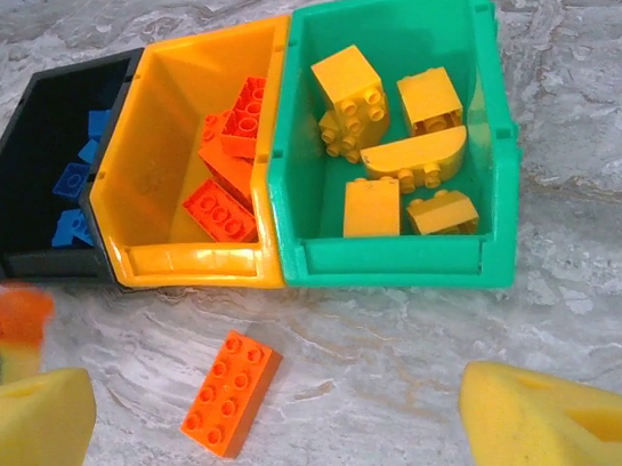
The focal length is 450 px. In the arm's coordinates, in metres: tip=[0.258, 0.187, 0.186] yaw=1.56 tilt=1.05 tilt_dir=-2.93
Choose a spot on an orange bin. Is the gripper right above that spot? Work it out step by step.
Orange bin: at (187, 80)
Going straight down, the gripper lands at: (399, 452)
Error right in the picture ≈ -0.114 m
Error up in the picture ≈ 0.269 m
Picture right, in the arm's axes = (cos(yaw), sin(yaw)) = (cos(1.56), sin(1.56)) = (0.011, 1.000)
Picture up, in the arm's axes = (-sin(yaw), cos(yaw)) = (-1.000, 0.011)
Move = error right × picture right + error up × picture up = -0.114 × (0.011, 1.000) + 0.269 × (-1.000, 0.011) = (-0.270, -0.111) m
Goal = tip + move = (0.258, 0.187) + (-0.270, -0.111) = (-0.012, 0.076) m
Distance to move = √((-0.270)² + (-0.111)²) = 0.292 m
Lined up (within 0.02 m)? 0.292 ≥ 0.02, so no
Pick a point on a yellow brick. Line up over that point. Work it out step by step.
Yellow brick: at (373, 200)
Going straight down, the gripper lands at: (399, 452)
Error right in the picture ≈ 0.013 m, after correcting for the viewing angle (in raw pixels, the point is left of the landing spot)
Error up in the picture ≈ 0.129 m
Picture right, in the arm's axes = (cos(yaw), sin(yaw)) = (cos(1.56), sin(1.56)) = (0.011, 1.000)
Picture up, in the arm's axes = (-sin(yaw), cos(yaw)) = (-1.000, 0.011)
Move = error right × picture right + error up × picture up = 0.013 × (0.011, 1.000) + 0.129 × (-1.000, 0.011) = (-0.129, 0.014) m
Goal = tip + move = (0.258, 0.187) + (-0.129, 0.014) = (0.129, 0.201) m
Distance to move = √((-0.129)² + 0.014²) = 0.130 m
Lined up before the move (within 0.02 m)? 0.130 ≥ 0.02, so no
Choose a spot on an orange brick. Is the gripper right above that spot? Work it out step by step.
Orange brick: at (223, 411)
Going straight down, the gripper lands at: (399, 452)
Error right in the picture ≈ -0.090 m
Error up in the picture ≈ 0.023 m
Picture right, in the arm's axes = (cos(yaw), sin(yaw)) = (cos(1.56), sin(1.56)) = (0.011, 1.000)
Picture up, in the arm's axes = (-sin(yaw), cos(yaw)) = (-1.000, 0.011)
Move = error right × picture right + error up × picture up = -0.090 × (0.011, 1.000) + 0.023 × (-1.000, 0.011) = (-0.024, -0.090) m
Goal = tip + move = (0.258, 0.187) + (-0.024, -0.090) = (0.234, 0.097) m
Distance to move = √((-0.024)² + (-0.090)²) = 0.093 m
Lined up (within 0.02 m)? 0.093 ≥ 0.02, so no
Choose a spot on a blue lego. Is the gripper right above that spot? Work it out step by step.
Blue lego: at (71, 183)
Going straight down, the gripper lands at: (399, 452)
Error right in the picture ≈ -0.241 m
Error up in the picture ≈ 0.219 m
Picture right, in the arm's axes = (cos(yaw), sin(yaw)) = (cos(1.56), sin(1.56)) = (0.011, 1.000)
Picture up, in the arm's axes = (-sin(yaw), cos(yaw)) = (-1.000, 0.011)
Move = error right × picture right + error up × picture up = -0.241 × (0.011, 1.000) + 0.219 × (-1.000, 0.011) = (-0.222, -0.239) m
Goal = tip + move = (0.258, 0.187) + (-0.222, -0.239) = (0.036, -0.052) m
Distance to move = √((-0.222)² + (-0.239)²) = 0.326 m
Lined up (within 0.02 m)? 0.326 ≥ 0.02, so no
